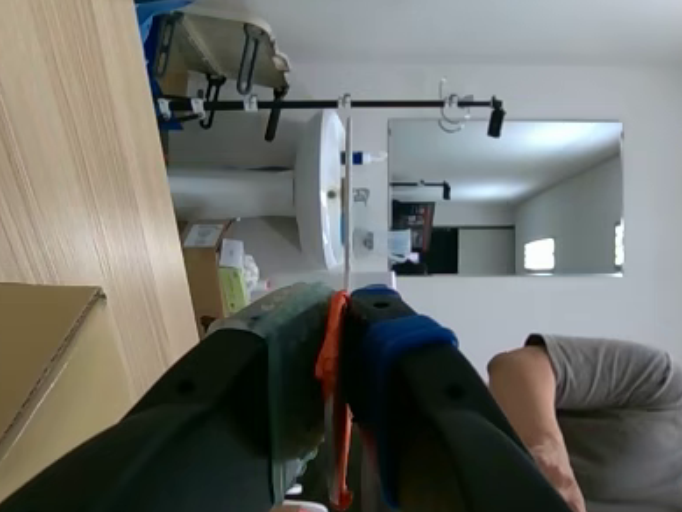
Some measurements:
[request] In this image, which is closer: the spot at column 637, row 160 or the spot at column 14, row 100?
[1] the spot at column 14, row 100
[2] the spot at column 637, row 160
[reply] [1] the spot at column 14, row 100
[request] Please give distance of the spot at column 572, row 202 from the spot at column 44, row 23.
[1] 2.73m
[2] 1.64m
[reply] [1] 2.73m
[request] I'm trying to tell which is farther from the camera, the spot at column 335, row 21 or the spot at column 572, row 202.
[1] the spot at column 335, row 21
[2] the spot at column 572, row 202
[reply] [2] the spot at column 572, row 202
